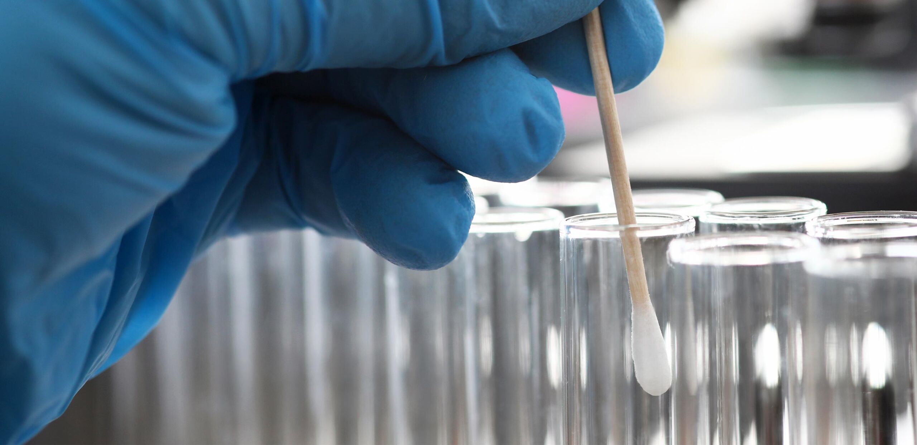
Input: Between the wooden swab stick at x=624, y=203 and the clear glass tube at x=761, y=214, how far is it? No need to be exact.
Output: 23 millimetres
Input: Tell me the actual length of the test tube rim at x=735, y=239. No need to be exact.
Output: 17 millimetres
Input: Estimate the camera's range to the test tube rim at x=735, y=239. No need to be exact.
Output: 120 millimetres
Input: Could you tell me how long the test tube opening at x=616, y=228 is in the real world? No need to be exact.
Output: 16 millimetres
